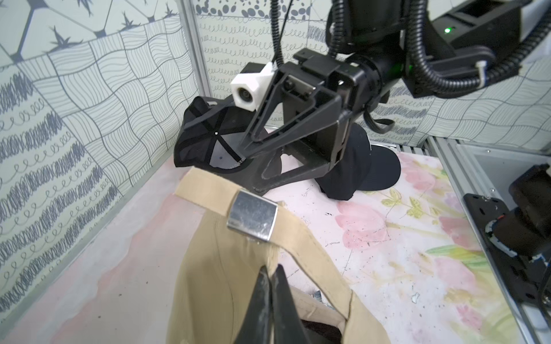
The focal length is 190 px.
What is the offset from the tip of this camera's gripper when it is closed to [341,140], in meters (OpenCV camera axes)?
(0.063, -0.074, 0.080)

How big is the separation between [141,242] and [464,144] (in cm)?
84.9

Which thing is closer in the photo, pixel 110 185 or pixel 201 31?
pixel 110 185

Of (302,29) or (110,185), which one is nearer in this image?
(110,185)

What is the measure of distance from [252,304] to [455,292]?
0.41 m

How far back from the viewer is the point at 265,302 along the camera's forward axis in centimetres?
7.1

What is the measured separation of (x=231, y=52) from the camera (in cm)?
58.6

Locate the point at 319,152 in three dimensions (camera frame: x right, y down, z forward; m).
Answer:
(0.050, -0.014, 0.203)

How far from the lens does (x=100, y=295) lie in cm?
30.3

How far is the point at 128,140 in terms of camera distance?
1.453ft

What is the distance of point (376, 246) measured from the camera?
0.36 metres

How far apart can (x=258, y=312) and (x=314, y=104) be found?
0.12 metres

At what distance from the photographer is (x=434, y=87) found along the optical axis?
16.3 centimetres

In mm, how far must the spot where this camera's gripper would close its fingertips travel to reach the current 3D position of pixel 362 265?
306

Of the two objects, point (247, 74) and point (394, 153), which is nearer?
point (247, 74)

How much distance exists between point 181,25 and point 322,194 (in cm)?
57.7

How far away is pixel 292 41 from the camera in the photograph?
0.52 meters

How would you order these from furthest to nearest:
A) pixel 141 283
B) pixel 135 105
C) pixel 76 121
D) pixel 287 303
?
pixel 135 105 → pixel 76 121 → pixel 141 283 → pixel 287 303

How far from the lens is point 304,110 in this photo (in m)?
0.16

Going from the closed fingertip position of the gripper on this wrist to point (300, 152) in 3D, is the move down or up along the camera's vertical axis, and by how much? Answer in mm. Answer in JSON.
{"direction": "up", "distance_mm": 65}

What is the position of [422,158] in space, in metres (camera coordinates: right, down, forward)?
(0.405, -0.021, 0.517)

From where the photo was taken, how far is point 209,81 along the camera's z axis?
2.209 feet

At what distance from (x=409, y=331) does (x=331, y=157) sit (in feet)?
0.91

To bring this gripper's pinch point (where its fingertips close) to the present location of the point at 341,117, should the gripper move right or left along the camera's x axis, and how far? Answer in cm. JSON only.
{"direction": "right", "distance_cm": 5.5}

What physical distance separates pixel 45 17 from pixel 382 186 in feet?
2.17

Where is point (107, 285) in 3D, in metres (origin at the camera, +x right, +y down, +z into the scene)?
(-0.266, 0.180, 0.313)

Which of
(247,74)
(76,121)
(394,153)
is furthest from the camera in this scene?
(394,153)
